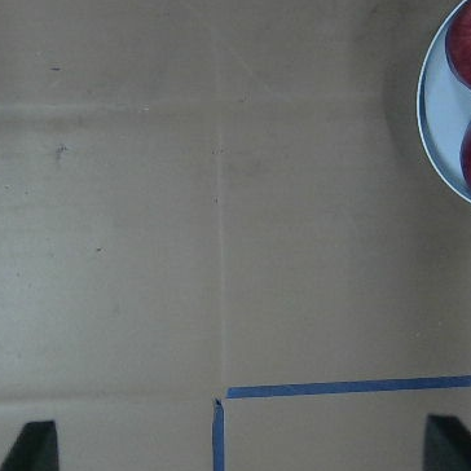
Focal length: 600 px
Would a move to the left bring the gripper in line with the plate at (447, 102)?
Nope
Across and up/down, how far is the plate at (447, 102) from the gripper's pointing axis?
You'd move 0.180 m right and 0.116 m up.
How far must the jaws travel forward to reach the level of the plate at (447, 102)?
Around 0.305 m to go.
